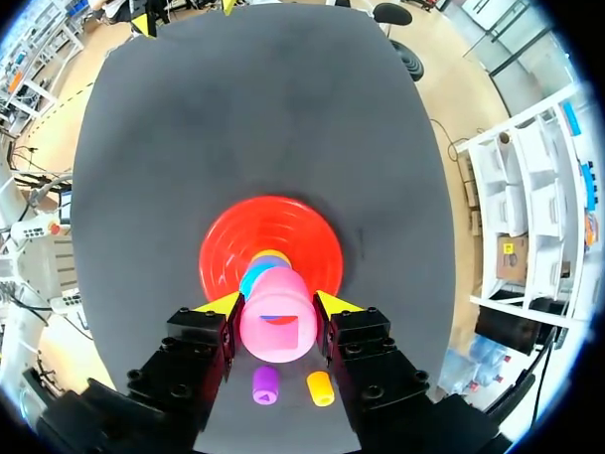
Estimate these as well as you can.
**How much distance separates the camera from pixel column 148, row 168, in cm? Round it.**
about 23 cm

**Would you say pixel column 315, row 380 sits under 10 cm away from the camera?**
nope

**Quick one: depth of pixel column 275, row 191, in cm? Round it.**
about 25 cm

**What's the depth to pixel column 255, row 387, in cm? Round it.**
about 21 cm

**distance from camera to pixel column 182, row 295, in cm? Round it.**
about 23 cm

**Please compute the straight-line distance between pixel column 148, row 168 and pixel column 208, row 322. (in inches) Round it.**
about 11 in

